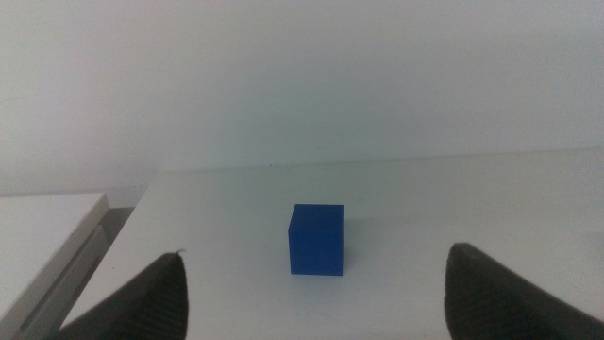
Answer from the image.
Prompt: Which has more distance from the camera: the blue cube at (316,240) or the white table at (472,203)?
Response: The white table.

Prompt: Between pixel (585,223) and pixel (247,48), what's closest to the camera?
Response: Pixel (585,223).

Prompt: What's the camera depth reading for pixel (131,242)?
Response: ~48.2 centimetres.

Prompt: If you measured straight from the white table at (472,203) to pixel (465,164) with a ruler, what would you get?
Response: ~11.0 centimetres.

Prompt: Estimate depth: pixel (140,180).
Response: ~65.0 centimetres.

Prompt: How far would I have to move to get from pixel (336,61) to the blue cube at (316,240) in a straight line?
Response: ~27.8 centimetres.

